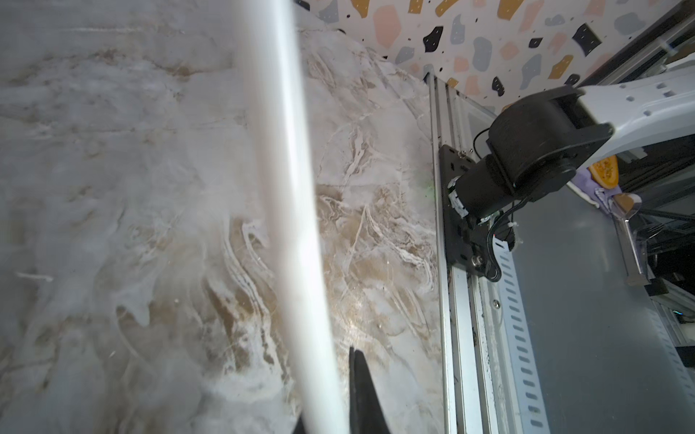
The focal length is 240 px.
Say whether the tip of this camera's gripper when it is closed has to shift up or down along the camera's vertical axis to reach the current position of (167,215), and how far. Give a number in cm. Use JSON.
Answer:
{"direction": "up", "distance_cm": 5.8}

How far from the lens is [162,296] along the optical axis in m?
0.17

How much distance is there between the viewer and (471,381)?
23.9 centimetres

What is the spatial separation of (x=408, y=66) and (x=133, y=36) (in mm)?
464

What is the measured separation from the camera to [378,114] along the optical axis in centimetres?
37.4

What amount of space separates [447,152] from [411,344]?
0.28 metres

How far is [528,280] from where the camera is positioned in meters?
0.35

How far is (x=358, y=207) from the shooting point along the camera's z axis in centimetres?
27.7

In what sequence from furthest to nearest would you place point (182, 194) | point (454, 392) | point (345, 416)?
point (454, 392) → point (182, 194) → point (345, 416)

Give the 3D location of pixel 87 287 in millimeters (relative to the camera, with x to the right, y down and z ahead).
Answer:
(-163, 36, 155)

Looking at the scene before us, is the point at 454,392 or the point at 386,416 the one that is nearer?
the point at 386,416

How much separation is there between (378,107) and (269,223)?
0.27m

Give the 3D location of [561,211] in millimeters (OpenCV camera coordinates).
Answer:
(443, -29, 493)

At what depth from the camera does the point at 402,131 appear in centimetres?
38.1

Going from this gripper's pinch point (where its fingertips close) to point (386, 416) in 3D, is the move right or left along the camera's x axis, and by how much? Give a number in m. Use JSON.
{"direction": "right", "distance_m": 0.034}

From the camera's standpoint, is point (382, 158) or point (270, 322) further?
point (382, 158)

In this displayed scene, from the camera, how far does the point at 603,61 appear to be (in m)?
0.47

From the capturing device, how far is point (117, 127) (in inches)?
8.11

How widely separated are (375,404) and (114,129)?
271 mm

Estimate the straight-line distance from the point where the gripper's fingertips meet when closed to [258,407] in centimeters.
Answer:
11.0

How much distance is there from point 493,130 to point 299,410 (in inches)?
12.24

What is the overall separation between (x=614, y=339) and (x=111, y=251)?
2.055 ft

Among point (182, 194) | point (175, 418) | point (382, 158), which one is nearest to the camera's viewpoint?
point (175, 418)

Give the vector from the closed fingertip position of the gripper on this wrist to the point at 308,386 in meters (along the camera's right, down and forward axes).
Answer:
(-0.026, 0.062, 0.087)

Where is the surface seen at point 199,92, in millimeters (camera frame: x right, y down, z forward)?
(-151, -131, 256)

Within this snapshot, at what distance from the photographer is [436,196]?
34.5cm

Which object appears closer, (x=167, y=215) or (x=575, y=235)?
(x=167, y=215)
